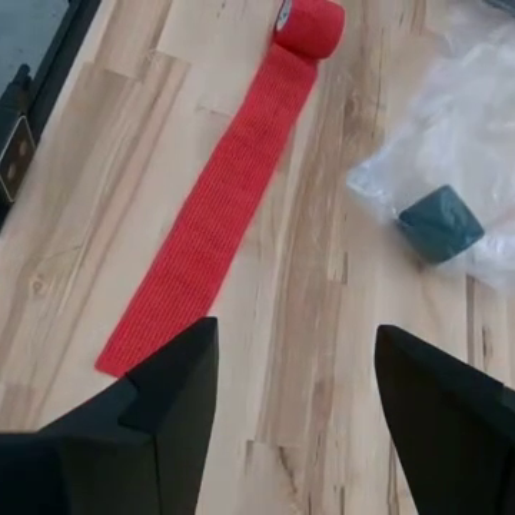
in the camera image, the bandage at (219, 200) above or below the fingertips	above
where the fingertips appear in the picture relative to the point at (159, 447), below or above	above
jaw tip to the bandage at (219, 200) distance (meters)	0.25
